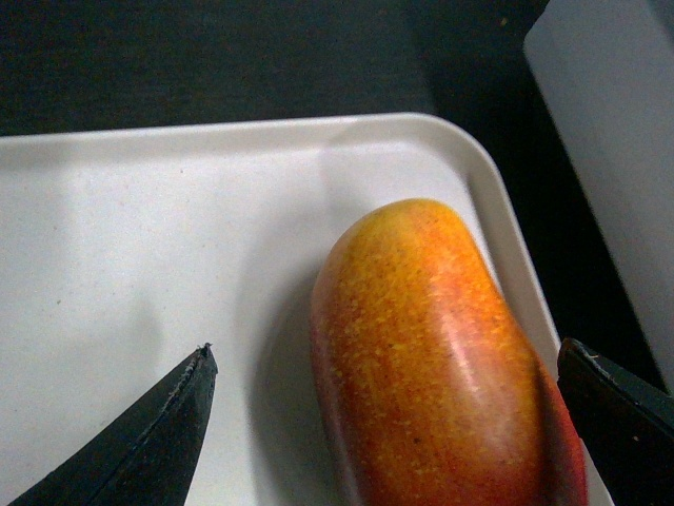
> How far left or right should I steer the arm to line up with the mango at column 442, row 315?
0.012 meters to the right
